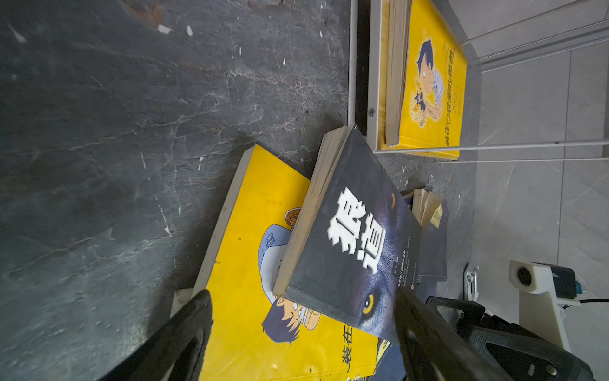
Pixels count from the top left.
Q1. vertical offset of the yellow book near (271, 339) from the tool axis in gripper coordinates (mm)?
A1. down 72 millimetres

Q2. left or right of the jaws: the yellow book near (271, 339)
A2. left

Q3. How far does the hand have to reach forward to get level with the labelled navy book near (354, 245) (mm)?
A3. 91 millimetres

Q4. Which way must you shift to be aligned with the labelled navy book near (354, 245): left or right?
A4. right

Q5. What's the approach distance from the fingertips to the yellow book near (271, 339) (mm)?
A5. 26 millimetres

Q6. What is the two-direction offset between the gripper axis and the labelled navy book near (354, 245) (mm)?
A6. right 49 millimetres / down 52 millimetres

